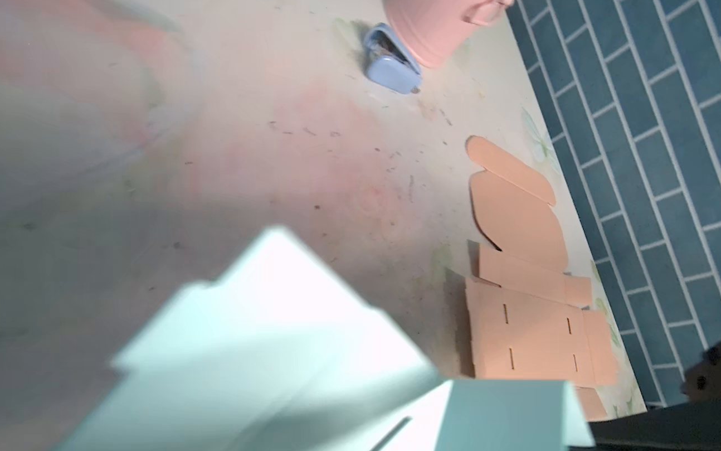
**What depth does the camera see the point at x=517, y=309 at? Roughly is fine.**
Roughly 41 centimeters.

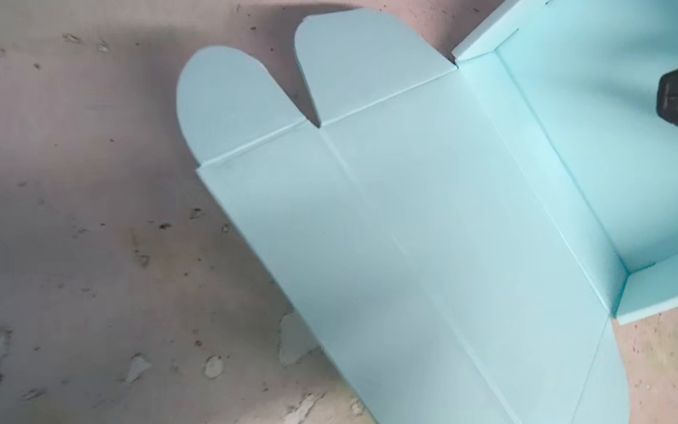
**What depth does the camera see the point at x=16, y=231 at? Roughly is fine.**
Roughly 19 centimeters.

